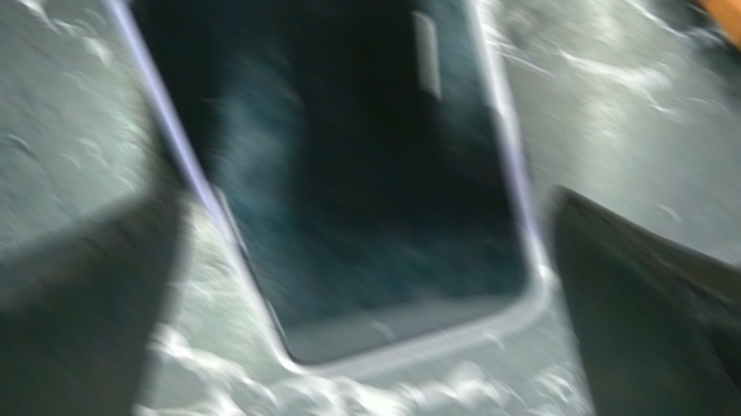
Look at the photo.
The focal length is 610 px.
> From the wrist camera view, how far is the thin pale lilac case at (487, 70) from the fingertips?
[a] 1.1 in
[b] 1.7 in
[b]
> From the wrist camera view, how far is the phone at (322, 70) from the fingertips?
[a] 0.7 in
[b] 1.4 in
[b]
